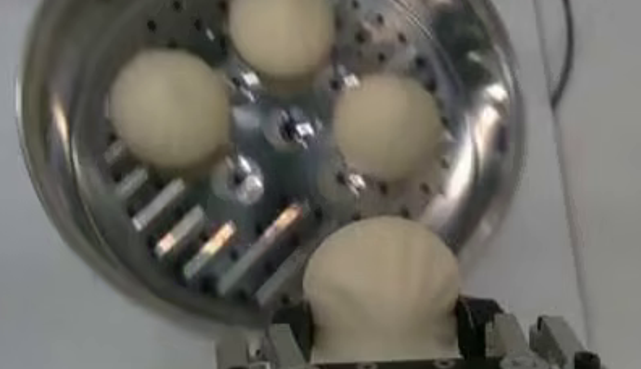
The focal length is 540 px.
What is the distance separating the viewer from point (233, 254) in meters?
0.36

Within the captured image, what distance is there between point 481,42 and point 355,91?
9.3 cm

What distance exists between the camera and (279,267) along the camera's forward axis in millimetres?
363

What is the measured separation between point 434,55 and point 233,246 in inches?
8.11

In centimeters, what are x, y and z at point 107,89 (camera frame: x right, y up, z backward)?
(-14.7, 6.6, -38.1)

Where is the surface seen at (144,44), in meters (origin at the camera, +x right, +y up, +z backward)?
(-0.126, 0.101, -0.395)

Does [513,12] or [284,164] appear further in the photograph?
[513,12]

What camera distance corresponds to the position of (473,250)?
0.31 m

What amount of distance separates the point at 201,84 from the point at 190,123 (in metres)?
0.03

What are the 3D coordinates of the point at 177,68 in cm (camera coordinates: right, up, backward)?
(-9.0, 7.3, -34.5)

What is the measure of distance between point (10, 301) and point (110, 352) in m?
0.10

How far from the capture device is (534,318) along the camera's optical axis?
52.7 cm

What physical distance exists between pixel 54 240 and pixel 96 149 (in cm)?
16.8

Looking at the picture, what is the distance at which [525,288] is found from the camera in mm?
537

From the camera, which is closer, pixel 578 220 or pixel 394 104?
pixel 394 104

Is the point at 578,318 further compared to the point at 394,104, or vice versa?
the point at 578,318

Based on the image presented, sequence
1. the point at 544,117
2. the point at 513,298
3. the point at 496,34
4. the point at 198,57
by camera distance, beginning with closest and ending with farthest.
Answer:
the point at 496,34, the point at 198,57, the point at 513,298, the point at 544,117

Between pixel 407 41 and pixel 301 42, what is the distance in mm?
93

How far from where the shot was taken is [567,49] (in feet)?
1.95

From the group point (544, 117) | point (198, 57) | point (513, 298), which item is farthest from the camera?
point (544, 117)

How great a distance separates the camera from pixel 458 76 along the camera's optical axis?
0.39 metres

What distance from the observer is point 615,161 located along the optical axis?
589 millimetres

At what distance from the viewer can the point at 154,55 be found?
0.35m
